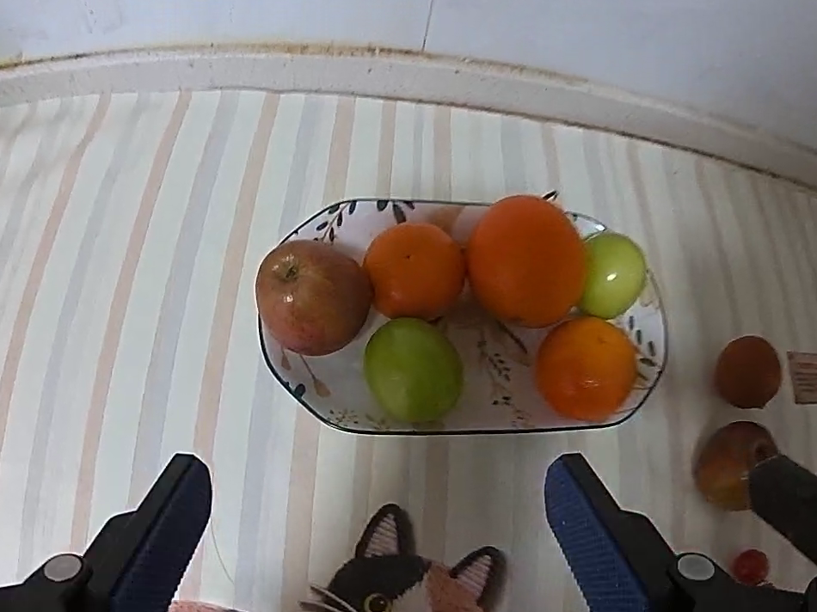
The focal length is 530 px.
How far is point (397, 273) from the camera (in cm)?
30.4
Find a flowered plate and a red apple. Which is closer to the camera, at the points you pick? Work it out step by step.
Flowered plate: pixel (501, 400), depth ≈ 32.5 cm
Red apple: pixel (313, 297), depth ≈ 27.3 cm
Comparison: 27.3 < 32.5
Closer to the camera: red apple
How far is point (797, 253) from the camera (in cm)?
41.0
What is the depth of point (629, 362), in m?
0.292
